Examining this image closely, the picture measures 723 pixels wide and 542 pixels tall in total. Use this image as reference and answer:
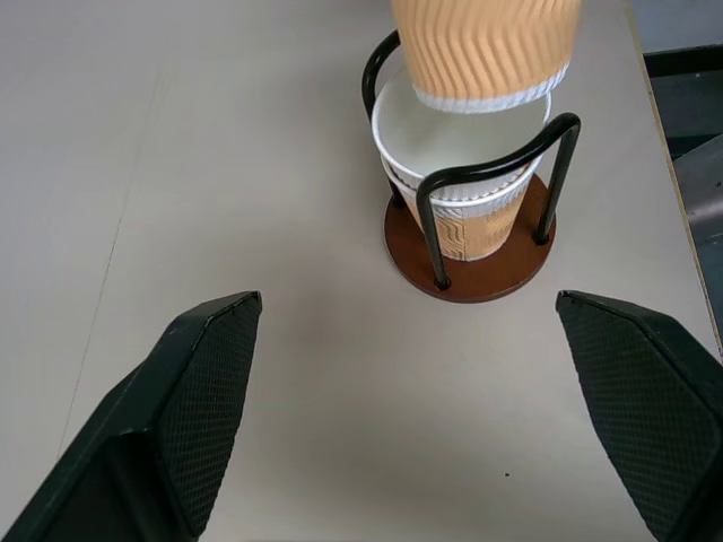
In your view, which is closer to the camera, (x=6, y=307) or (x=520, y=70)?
(x=520, y=70)

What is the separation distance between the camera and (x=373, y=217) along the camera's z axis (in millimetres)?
308

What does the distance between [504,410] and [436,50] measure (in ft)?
0.627

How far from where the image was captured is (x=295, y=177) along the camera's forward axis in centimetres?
33.7

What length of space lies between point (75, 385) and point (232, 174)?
19.6 centimetres

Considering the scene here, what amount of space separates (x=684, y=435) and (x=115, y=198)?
0.414m

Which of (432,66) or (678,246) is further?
(678,246)

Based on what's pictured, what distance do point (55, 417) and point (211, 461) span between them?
1.045 feet

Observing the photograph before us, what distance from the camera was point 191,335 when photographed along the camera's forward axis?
0.072 metres

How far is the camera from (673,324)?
0.075 metres

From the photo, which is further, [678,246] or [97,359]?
[97,359]

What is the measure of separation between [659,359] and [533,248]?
0.208 m

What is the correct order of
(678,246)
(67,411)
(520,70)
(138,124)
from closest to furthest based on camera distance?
(520,70) → (678,246) → (67,411) → (138,124)

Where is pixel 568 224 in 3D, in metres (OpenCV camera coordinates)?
(0.128, -0.031, 0.274)

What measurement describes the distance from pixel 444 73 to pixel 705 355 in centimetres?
10.7

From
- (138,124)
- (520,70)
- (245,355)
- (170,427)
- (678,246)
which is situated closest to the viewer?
(170,427)

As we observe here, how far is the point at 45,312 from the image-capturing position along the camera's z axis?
35.2cm

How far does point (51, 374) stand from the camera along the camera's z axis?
0.330m

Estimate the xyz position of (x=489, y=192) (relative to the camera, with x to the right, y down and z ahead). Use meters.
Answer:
(0.054, -0.034, 0.187)

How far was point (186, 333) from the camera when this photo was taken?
0.073 metres

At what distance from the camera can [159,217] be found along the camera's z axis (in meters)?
0.357

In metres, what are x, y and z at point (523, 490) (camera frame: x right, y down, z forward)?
(0.083, 0.111, 0.226)

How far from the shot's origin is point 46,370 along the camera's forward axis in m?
0.332
